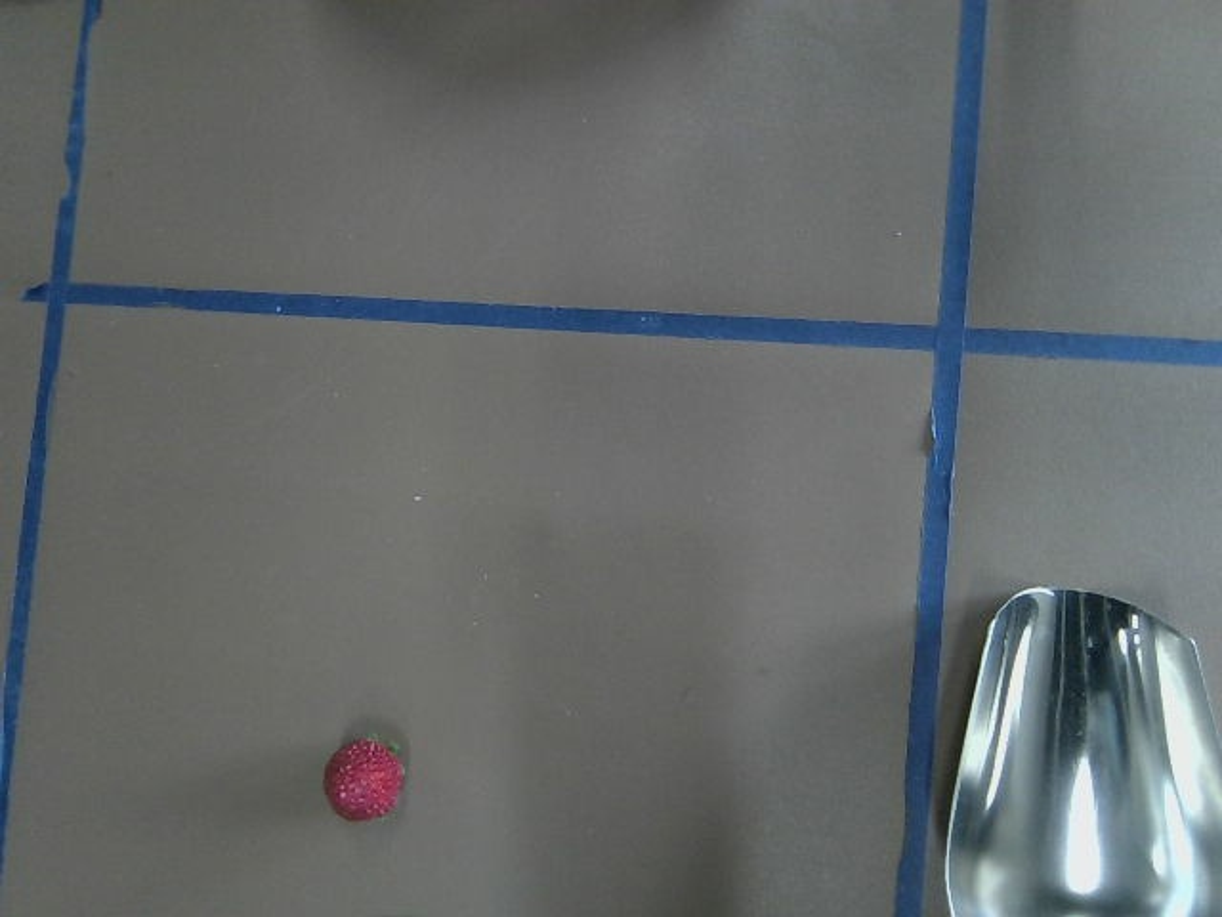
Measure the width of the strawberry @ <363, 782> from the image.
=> 3.1 centimeters
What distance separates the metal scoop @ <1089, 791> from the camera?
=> 31.8 centimeters
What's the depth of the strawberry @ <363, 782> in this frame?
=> 35.2 centimeters
